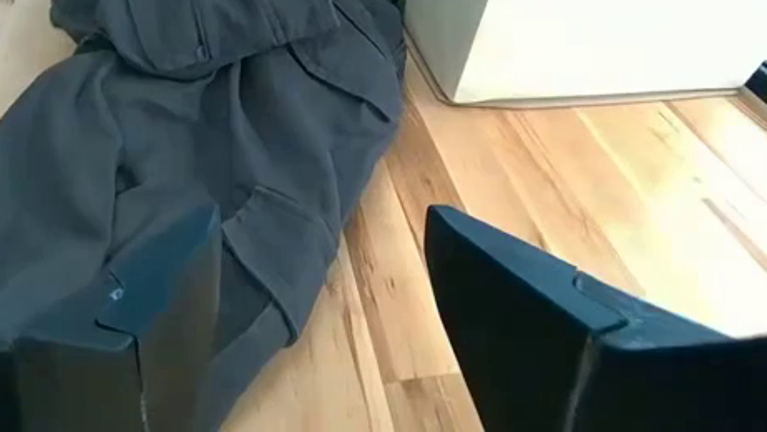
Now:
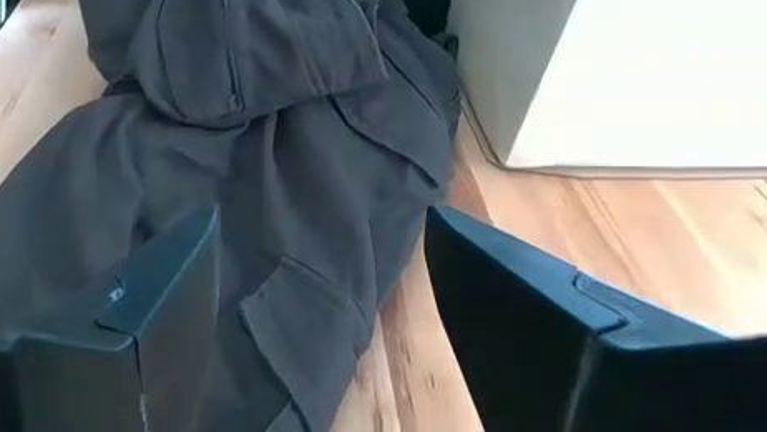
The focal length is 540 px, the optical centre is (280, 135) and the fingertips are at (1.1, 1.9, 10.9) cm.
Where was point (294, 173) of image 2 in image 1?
[260, 115]
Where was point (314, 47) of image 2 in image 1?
out of view
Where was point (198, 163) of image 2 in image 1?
[171, 111]
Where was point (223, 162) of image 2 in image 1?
[194, 109]
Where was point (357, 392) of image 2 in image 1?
[328, 296]
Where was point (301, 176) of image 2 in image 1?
[266, 118]
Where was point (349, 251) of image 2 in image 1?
[314, 178]
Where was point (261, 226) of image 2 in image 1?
[233, 163]
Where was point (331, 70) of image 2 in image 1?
[289, 20]
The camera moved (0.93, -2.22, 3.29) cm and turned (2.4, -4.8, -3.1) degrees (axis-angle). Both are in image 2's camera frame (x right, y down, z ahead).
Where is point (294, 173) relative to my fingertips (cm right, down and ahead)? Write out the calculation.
In image 1: (260, 115)
Lens distortion: small
Corrected for the turn = (260, 115) rotated by (-2.4, 4.8, 3.1) degrees = (306, 138)
Parallax in y = 138 - 173 = -35 px
Pixels from centre = 138 - 135 = 3 px
Depth = (focal length · move down - pixels from centre · move ahead) / parallax = (540 · (-2.22) - 3 · 3.29) / (-35) = (-1198.8 - 9.87) / (-35) = -1208.67 / (-35) = 34.5 cm
Right of the camera = (x - centre x) · depth / focal length = (294 - 280) · 34.5 / 540 = 0.9 cm
Down from the camera = (y - centre y) · depth / focal length = (173 - 135) · 34.5 / 540 = 2.4 cm
From the fingertips = (right, down, depth) - fingertips = (0.9, 2.4, 34.5) - (1.1, 1.9, 10.9) = (-0.2, 0.5, 23.6) cm
Would closing now pinch that exact spot? no
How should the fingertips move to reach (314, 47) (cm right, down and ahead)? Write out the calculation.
In image 1: out of view, so can't triangulate
Estimated depth ≈ 34.2 cm
Right of the camera = (x - centre x) · depth / focal length = (314 - 280) · 34.2 / 540 = 2.2 cm
Down from the camera = (y - centre y) · depth / focal length = (47 - 135) · 34.2 / 540 = -5.6 cm
From the fingertips = (right, down, depth) - fingertips = (2.2, -5.6, 34.2) - (1.1, 1.9, 10.9) = (1.1, -7.5, 23.3) cm
Would closing now pinch that exact spot? no
